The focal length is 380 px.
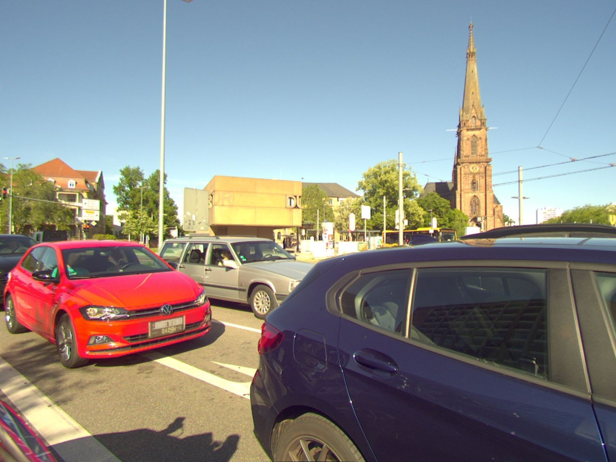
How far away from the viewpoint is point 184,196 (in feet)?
48.1

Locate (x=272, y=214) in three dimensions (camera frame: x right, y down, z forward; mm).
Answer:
(-3643, -1668, 39750)

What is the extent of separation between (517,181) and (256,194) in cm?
2364

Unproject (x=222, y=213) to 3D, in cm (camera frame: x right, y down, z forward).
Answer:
(-840, -173, 3793)

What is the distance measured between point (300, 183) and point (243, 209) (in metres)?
6.77

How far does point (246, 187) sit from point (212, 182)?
364 centimetres

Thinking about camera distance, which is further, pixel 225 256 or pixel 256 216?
pixel 256 216

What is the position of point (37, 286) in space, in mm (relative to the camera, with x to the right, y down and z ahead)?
(-3554, 709, 5136)

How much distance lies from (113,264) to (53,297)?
55.1 inches

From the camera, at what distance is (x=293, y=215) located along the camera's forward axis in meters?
40.6

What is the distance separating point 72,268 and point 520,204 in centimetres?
3120

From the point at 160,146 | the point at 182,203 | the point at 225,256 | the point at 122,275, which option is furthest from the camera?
the point at 160,146

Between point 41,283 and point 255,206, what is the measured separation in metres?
34.2

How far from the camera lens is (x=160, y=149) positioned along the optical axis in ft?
54.0

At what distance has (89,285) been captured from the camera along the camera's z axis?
4.57 meters

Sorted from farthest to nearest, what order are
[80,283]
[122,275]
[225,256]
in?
1. [225,256]
2. [122,275]
3. [80,283]

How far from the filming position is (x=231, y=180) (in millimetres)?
38311

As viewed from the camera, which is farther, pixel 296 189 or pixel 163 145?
pixel 296 189

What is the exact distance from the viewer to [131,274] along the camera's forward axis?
524 centimetres

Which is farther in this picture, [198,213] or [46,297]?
[198,213]

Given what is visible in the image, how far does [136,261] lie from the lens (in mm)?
6632

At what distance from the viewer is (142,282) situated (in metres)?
4.84

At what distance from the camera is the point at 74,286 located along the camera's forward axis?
14.8 ft
